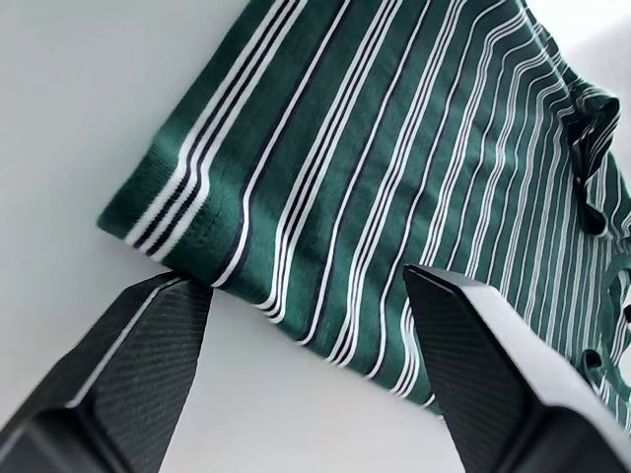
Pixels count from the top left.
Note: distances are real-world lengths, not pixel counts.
dist the spot at x=185, y=201 to the spot at x=194, y=179? Use a full sentence.
From the spot at x=185, y=201 to the spot at x=194, y=179 it is 0.8 centimeters.
Work out how far the spot at x=194, y=179 is from the camera's viewpoint. Use a full sentence.
The spot at x=194, y=179 is at a depth of 8.6 centimeters.
Assess if the spot at x=562, y=168 is at a larger distance from the camera than the spot at x=176, y=228.
Yes
Give the depth of the spot at x=392, y=72 relative to the camera. Use a full sentence.
The camera is separated from the spot at x=392, y=72 by 14.6 centimeters.
Find the depth of the spot at x=333, y=353. Use a full sentence.
The spot at x=333, y=353 has a depth from the camera of 12.1 centimeters.
Distance from the spot at x=353, y=18 to the spot at x=176, y=228? Use a full sentence.
From the spot at x=176, y=228 to the spot at x=353, y=18 it is 12.1 centimeters.
What distance is the spot at x=353, y=18 from the camera at? Use a full sentence.
The spot at x=353, y=18 sits 13.1 centimeters from the camera.
Report the point-to-point distance between the spot at x=562, y=168 and the spot at x=333, y=353. Use a full sentence.
The estimated distance from the spot at x=333, y=353 to the spot at x=562, y=168 is 26.7 centimeters.
